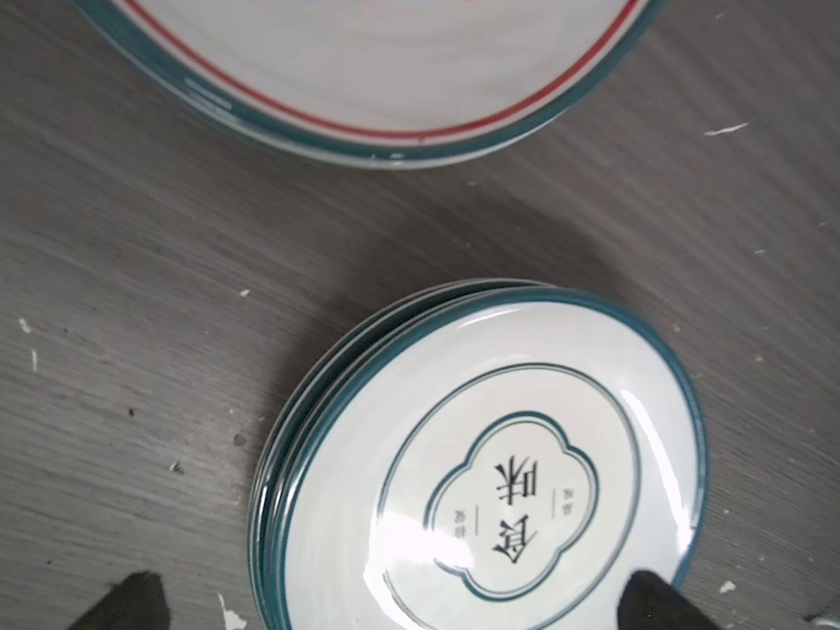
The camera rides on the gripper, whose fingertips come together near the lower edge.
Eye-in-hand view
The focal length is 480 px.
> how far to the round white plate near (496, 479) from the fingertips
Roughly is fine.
The round white plate near (496, 479) is located 91 mm from the end effector's fingertips.
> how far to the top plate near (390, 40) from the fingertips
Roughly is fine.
The top plate near (390, 40) is located 130 mm from the end effector's fingertips.
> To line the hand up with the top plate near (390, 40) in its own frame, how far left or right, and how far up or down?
The alignment correction needed for the top plate near (390, 40) in the gripper's frame is 2 mm to the right and 94 mm up.
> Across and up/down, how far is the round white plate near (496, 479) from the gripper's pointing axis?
Aligning the claw with the round white plate near (496, 479) in the tool frame takes 42 mm to the right and 37 mm down.
